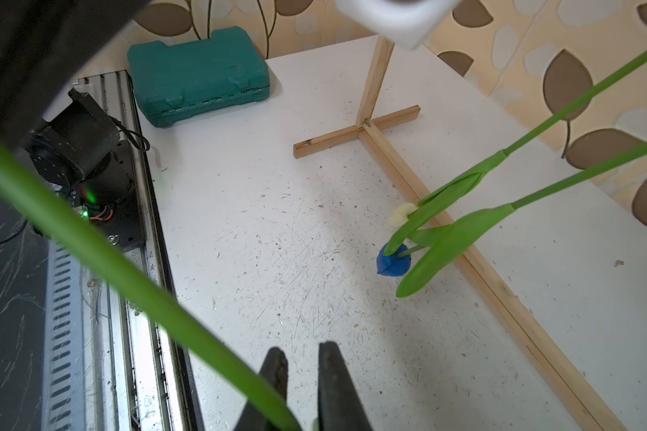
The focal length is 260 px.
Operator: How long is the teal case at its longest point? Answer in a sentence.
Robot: The estimated length of the teal case is 24.3 cm.
